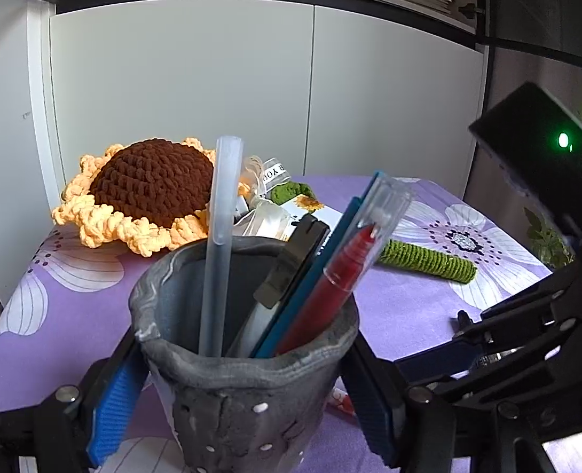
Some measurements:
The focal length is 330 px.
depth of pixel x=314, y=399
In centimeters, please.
9.1 centimeters.
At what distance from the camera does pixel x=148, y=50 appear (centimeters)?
49.1 centimeters.
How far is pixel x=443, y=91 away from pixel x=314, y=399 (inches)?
33.5 inches.
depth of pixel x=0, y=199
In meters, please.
0.457 meters.
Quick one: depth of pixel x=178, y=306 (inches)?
4.6 inches.
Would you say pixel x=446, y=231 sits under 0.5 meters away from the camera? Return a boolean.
True
